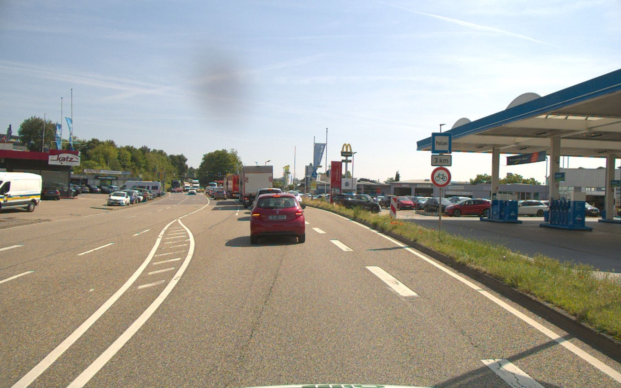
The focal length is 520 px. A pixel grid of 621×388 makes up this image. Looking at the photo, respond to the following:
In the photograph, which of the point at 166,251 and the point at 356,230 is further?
the point at 356,230

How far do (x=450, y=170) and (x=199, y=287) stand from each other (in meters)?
9.33

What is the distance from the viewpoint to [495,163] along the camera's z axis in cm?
3786

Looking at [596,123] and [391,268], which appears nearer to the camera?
[391,268]

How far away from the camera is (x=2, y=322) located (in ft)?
21.4

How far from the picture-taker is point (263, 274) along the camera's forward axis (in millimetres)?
9852

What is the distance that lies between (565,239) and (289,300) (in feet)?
58.1

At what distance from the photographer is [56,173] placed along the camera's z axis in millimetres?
66584

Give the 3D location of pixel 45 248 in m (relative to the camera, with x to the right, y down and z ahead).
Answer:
(-8.00, 1.62, 15.46)

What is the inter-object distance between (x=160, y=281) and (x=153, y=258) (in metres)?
3.53

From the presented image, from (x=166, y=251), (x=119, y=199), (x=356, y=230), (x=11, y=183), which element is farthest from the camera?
(x=119, y=199)

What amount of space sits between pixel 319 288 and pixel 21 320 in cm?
409

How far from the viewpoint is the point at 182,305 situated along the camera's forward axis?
7.21 metres

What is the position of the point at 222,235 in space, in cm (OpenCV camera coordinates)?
(-339, 155, 1900)

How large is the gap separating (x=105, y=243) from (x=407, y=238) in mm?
9647

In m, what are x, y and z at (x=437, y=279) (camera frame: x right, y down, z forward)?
(2.10, 1.46, 9.02)

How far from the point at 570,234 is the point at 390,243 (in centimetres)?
1211

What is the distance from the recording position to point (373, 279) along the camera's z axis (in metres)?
9.10

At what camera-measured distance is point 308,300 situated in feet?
24.0

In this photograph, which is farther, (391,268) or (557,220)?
(557,220)

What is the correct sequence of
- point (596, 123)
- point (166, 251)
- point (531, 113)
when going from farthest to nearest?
point (596, 123) → point (531, 113) → point (166, 251)

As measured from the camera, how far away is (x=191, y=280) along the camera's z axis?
9215 millimetres

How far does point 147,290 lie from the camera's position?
837 cm
